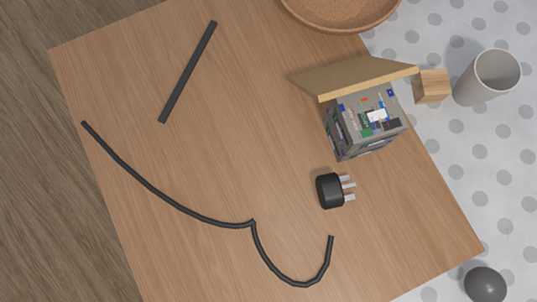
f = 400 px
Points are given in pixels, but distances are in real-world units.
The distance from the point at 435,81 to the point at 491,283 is 22.0 cm.
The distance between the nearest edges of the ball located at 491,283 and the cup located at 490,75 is 17.8 cm.
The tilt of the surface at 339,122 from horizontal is 90°.
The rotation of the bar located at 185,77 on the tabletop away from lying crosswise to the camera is 66°.
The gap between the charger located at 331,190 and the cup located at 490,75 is 15.8 cm.
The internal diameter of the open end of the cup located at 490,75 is 4.6 cm.
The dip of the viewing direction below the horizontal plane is 77°.
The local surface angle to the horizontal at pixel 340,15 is 0°.
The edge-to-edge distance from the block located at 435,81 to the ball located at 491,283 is 18.9 cm.
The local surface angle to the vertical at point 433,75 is 90°.
